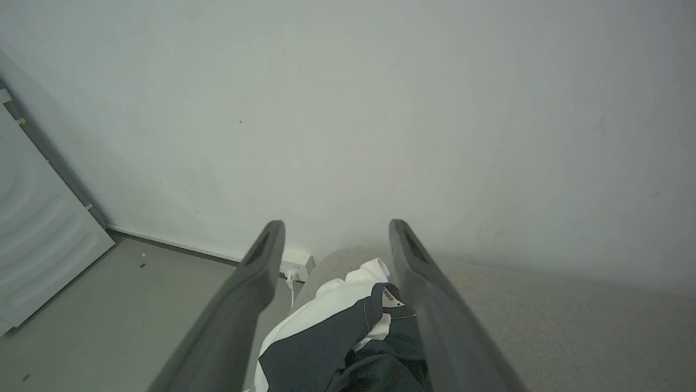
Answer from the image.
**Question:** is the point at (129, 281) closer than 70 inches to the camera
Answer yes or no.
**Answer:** Yes

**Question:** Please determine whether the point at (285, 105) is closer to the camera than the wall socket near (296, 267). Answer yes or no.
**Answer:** Yes

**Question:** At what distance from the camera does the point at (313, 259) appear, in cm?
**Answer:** 83.9 centimeters

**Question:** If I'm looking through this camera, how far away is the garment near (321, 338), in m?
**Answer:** 0.320 meters

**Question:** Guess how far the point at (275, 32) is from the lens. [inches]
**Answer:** 17.3 inches

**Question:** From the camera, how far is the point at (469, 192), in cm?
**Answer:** 51.4 centimeters

